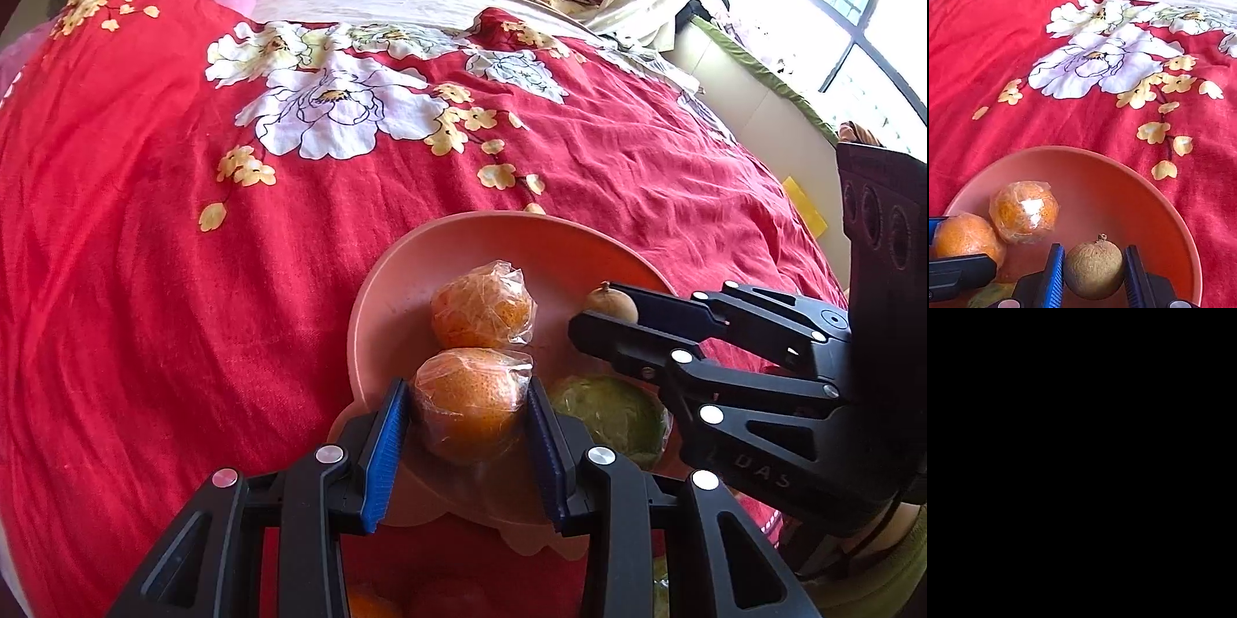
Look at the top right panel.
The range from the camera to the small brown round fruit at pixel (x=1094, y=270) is 10.1 cm.
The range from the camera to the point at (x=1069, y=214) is 15.6 cm.
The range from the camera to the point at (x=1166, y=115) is 19.2 cm.
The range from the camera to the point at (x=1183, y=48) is 28.0 cm.
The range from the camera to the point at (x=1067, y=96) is 23.9 cm.
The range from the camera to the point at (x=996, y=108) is 24.4 cm.
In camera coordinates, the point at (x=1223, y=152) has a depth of 15.8 cm.
